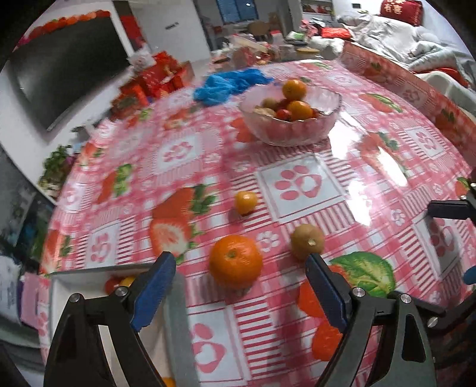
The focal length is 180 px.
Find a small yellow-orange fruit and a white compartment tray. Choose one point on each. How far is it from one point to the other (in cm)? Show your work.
Small yellow-orange fruit: at (245, 202), depth ≈ 16.0 cm
White compartment tray: at (89, 277), depth ≈ 13.5 cm
Difference in the image plane ≈ 18.4 cm
Depth difference = 16.0 - 13.5 = 2.5 cm
Total distance = √(difference in the image plane² + depth difference²) = √(18.4² + 2.5²) = 18.6 cm
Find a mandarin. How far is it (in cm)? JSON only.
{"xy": [236, 262], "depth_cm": 11.4}
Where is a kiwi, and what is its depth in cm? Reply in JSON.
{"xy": [307, 241], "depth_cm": 11.9}
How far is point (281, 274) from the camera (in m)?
0.132
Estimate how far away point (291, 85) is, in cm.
20.0
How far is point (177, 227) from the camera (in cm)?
17.9
